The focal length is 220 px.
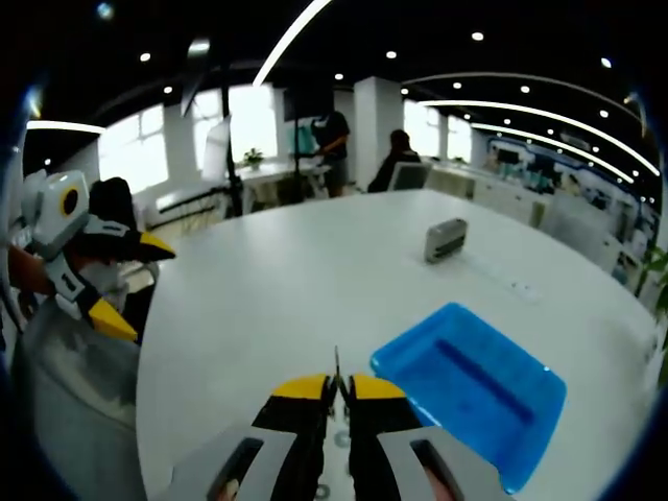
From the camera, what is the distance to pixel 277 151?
356.3cm

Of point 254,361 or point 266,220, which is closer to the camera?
point 254,361

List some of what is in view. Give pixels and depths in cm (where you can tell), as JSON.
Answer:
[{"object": "power strip", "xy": [446, 238], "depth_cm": 36.9}, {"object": "tweezers", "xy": [336, 361]}, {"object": "container", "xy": [470, 387], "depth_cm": 17.1}]

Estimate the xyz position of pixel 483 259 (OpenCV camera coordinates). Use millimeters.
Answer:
(316, -15, 400)

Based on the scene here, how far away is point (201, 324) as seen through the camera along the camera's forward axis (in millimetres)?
261

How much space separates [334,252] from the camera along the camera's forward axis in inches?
17.21

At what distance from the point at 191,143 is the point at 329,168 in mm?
2656

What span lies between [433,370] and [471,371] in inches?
1.76

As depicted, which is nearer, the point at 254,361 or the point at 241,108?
the point at 254,361

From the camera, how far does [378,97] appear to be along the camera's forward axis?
2.82 meters

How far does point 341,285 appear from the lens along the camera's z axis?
0.34 metres

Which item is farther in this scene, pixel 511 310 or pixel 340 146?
pixel 340 146

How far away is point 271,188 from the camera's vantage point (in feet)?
8.67

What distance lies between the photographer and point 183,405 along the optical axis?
15.3 cm

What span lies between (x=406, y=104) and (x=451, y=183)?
2516 mm

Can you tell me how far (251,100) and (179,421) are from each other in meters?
4.30

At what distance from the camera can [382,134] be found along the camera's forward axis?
3215 mm

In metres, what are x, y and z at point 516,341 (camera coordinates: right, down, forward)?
(0.240, 0.101, 0.211)
